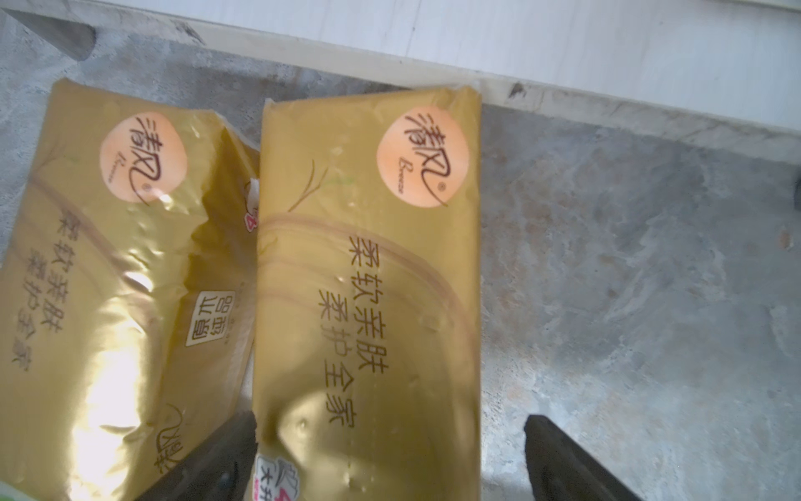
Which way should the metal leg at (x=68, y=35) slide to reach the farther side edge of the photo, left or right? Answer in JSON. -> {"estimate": "right"}
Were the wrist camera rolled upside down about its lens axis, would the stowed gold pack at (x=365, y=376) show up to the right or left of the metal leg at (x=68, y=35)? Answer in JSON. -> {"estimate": "left"}
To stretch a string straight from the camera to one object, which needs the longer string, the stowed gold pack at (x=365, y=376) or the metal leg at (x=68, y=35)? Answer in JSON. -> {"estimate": "the metal leg"}
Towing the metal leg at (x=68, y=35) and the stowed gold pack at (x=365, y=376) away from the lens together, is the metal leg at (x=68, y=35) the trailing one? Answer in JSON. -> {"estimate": "no"}
